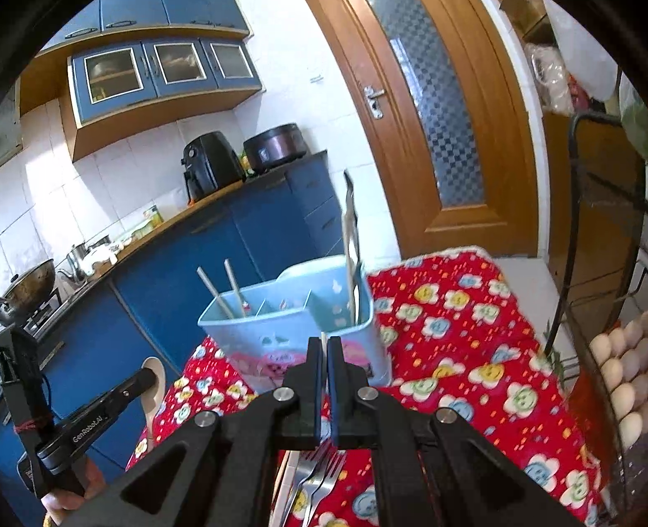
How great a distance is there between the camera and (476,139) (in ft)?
3.196

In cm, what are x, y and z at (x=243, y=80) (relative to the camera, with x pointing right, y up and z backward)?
(-45.4, 105.9, -113.0)

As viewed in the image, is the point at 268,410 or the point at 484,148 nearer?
the point at 268,410

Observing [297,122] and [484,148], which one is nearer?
[484,148]

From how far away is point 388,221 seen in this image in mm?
1463

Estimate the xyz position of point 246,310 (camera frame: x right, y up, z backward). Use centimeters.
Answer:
(-9.7, -5.7, -30.4)

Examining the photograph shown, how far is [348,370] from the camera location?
9.4cm

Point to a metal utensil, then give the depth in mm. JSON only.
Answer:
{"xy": [349, 192], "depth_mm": 244}

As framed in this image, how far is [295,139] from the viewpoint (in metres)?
1.193

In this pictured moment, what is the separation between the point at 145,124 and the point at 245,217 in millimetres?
776

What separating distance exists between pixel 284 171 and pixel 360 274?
0.986 m

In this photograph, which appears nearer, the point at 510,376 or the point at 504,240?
the point at 510,376

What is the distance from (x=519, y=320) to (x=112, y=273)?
2.738 feet

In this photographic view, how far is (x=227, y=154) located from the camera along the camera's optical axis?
40.21 inches

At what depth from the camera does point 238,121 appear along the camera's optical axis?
147.9 centimetres

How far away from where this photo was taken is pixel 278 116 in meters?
1.361

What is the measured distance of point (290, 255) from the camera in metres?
1.111

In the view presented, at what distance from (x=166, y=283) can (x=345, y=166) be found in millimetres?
1129
